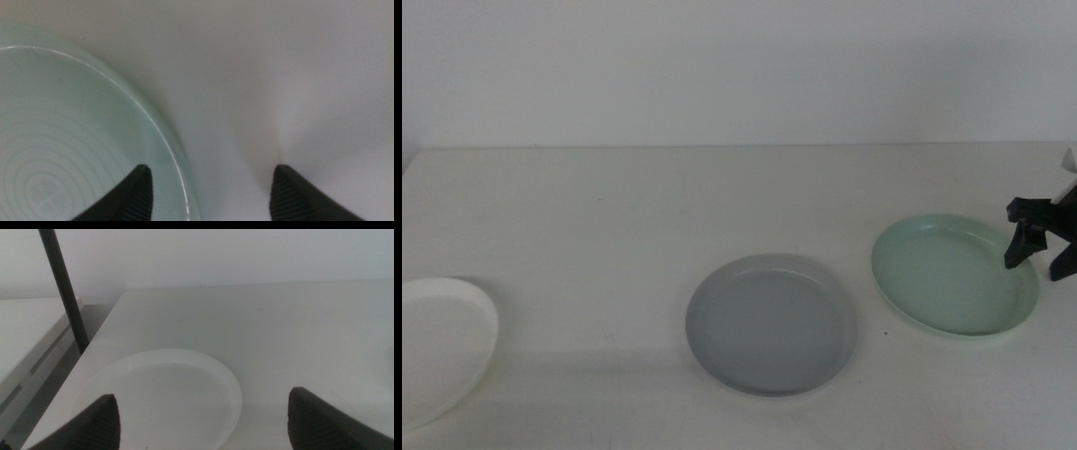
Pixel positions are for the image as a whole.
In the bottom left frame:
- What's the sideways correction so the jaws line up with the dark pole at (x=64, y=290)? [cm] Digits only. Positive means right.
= -19.4
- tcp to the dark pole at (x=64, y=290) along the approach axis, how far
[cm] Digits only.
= 30.2
